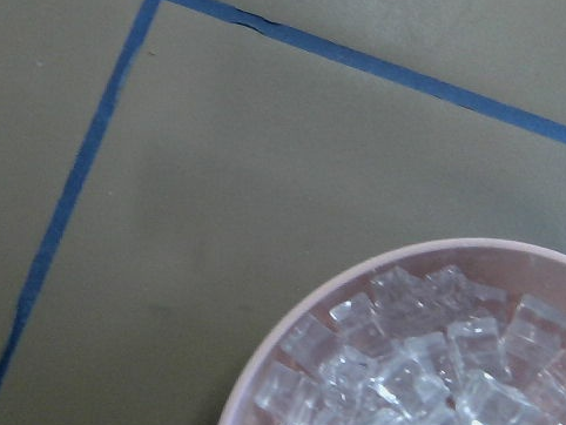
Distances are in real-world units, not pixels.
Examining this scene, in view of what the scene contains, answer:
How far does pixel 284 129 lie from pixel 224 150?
0.036 meters

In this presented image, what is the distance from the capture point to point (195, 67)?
0.308 meters

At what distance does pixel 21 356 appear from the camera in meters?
0.299

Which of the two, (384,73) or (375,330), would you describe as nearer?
(375,330)

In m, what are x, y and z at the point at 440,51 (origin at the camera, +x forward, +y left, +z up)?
(0.315, -0.092, 0.094)

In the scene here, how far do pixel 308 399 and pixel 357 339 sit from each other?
3.6 centimetres

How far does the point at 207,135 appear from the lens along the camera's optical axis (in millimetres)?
307

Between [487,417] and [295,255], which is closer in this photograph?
[487,417]

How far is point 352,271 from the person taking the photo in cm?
21.0

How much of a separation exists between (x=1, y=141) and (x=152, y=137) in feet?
0.277

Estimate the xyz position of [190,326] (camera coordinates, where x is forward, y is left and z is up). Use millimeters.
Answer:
(303, 51, -64)

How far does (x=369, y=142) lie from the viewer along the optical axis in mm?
311

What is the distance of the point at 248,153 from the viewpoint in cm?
30.8

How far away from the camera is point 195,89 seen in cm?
30.8

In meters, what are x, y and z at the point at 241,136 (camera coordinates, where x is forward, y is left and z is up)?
(0.308, 0.024, 0.043)

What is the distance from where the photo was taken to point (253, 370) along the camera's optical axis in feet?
0.679

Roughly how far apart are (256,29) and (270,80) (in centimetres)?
3.1

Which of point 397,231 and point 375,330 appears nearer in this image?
point 375,330

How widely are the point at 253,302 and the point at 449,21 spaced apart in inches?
7.80

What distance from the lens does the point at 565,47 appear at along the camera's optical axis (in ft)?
1.045

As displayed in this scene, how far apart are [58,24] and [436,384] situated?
0.277 m
